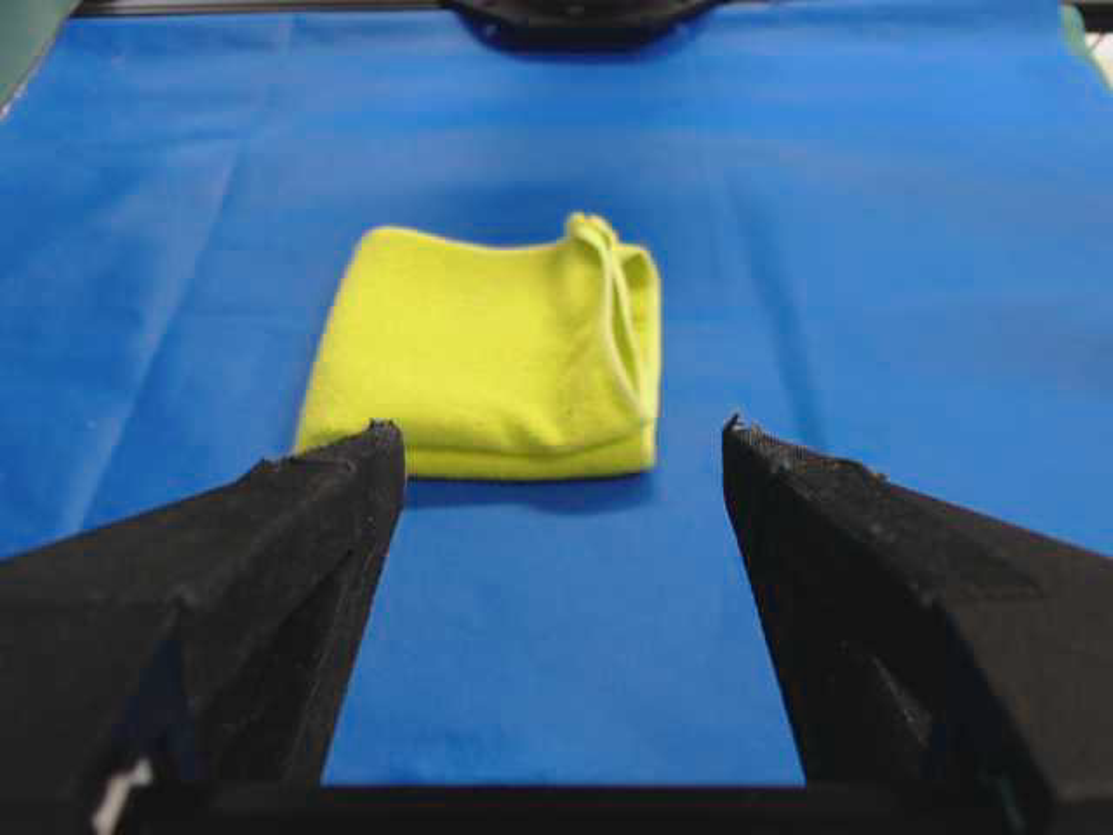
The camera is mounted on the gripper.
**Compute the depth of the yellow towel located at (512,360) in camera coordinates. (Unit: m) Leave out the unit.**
0.46

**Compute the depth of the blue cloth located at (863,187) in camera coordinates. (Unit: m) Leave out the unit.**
0.60

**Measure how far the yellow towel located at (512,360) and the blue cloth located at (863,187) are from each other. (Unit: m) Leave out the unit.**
0.26

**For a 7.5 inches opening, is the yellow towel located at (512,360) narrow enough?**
yes

